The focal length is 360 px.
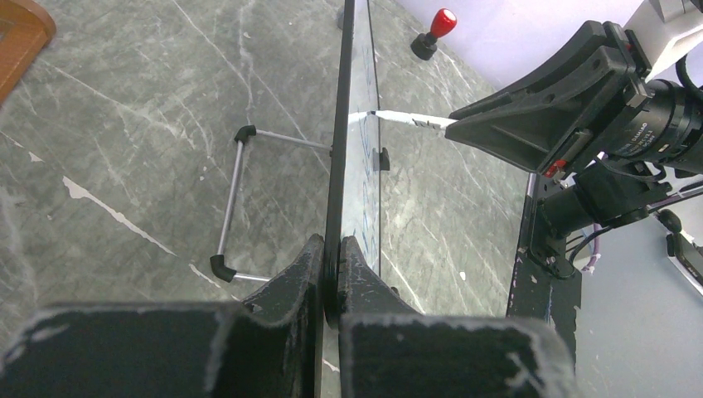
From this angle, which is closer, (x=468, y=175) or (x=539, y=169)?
(x=539, y=169)

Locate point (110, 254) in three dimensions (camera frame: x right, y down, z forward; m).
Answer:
(-0.177, 0.039, 0.261)

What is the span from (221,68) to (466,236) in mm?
353

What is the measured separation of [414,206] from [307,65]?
0.739ft

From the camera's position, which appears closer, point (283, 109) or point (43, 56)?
point (43, 56)

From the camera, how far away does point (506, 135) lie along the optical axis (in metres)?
0.283

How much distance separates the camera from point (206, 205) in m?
0.312

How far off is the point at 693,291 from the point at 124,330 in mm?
968

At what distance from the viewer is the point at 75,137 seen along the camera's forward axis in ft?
0.935

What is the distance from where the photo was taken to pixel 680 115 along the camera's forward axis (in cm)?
24.0

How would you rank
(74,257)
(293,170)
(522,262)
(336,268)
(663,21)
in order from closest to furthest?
(336,268) < (663,21) < (74,257) < (293,170) < (522,262)

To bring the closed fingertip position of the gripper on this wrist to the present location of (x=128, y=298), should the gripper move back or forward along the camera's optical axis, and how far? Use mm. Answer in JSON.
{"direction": "forward", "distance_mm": 105}

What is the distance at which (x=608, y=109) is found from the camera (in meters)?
0.235

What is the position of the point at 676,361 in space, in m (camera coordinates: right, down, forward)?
(0.507, 0.249, 0.552)

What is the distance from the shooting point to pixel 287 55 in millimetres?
447

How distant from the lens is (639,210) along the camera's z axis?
1.441ft

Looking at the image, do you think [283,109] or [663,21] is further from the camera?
[283,109]

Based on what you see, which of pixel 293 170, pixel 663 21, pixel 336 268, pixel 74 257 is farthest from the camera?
pixel 293 170

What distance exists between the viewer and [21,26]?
0.912ft

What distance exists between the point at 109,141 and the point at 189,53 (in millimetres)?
136

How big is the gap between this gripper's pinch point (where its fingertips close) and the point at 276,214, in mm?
203

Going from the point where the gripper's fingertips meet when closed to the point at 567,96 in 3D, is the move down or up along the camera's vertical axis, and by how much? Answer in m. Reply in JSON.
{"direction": "up", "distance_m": 0.087}

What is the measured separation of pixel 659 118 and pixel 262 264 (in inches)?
12.46

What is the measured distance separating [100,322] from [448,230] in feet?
1.436

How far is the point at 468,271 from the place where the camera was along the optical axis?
0.432 metres

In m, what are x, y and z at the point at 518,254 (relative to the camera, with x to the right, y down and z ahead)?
(0.232, 0.073, 0.491)

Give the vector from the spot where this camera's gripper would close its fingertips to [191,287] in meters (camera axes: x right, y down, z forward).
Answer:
(-0.118, 0.050, 0.129)
